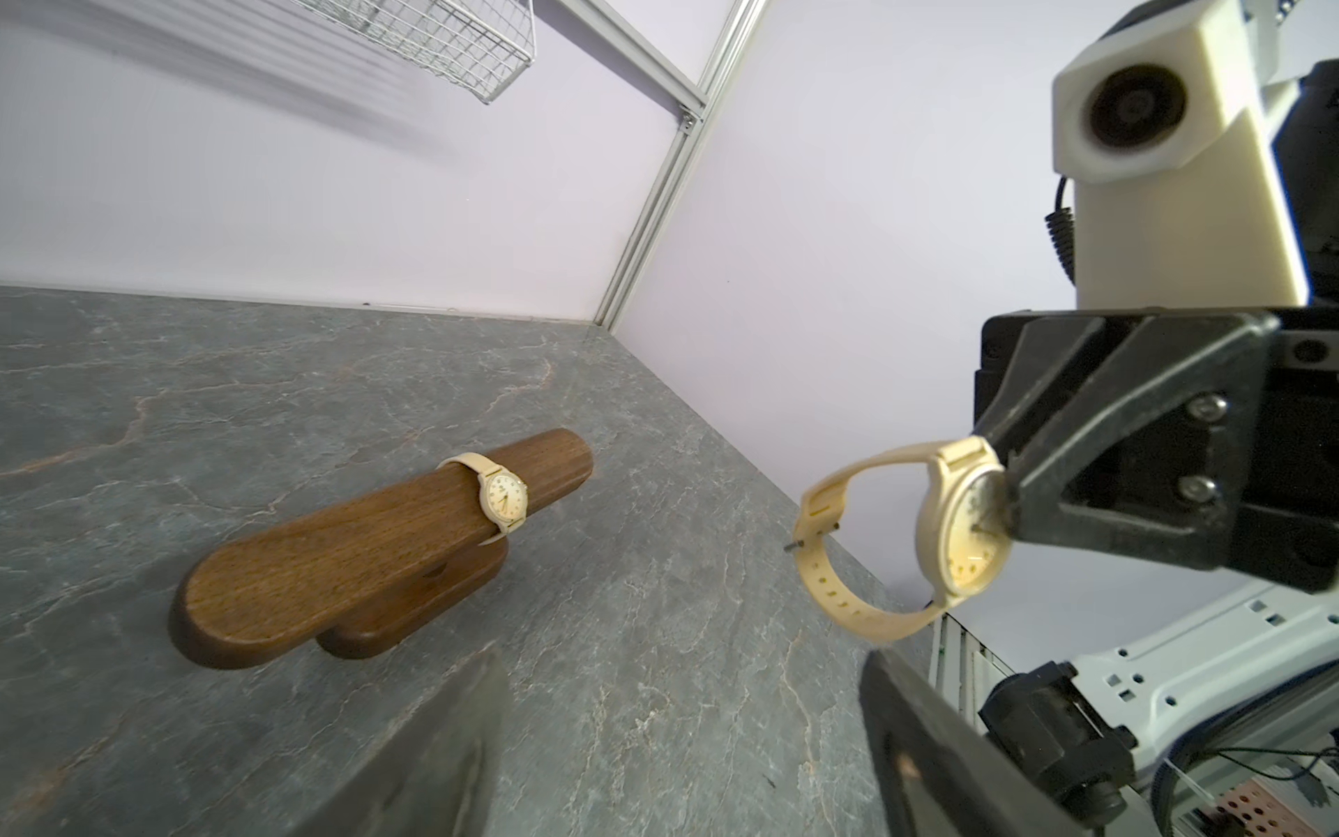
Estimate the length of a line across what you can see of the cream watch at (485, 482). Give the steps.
True span ≈ 5.6 cm
Opposite edges: (468, 453), (513, 531)
Span in pixels = √((513 − 468)² + (531 − 453)²) = 90 px
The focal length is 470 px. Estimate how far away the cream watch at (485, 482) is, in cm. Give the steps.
Distance = focal length × true span ÷ span in pixels = 470 × 5.6 ÷ 90 = 29.2 cm
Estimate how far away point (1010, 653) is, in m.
0.65
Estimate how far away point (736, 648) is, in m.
0.42
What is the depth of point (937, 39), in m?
0.63
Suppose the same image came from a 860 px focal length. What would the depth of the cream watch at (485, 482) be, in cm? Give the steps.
Distance = focal length × true span ÷ span in pixels = 860 × 5.6 ÷ 90 = 53.5 cm
